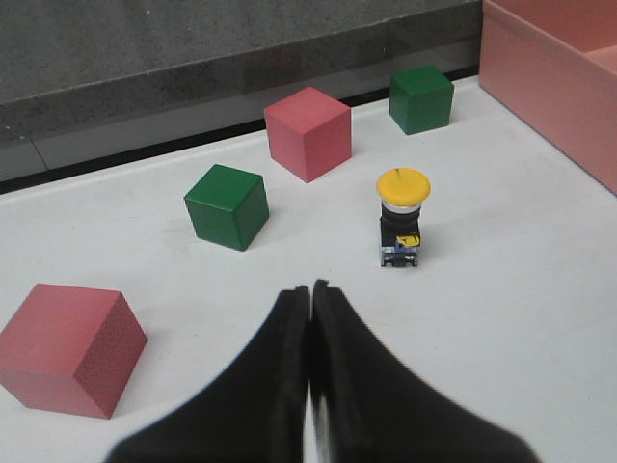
To stack the pink cube located at (71, 344) on top of the green cube located at (226, 203), which way across the picture must the pink cube located at (71, 344) be moved, right or left? Right.
Compared with panning left, does panning the camera right carry less or more chance of the pink cube located at (71, 344) blocking the middle of the view? Less.
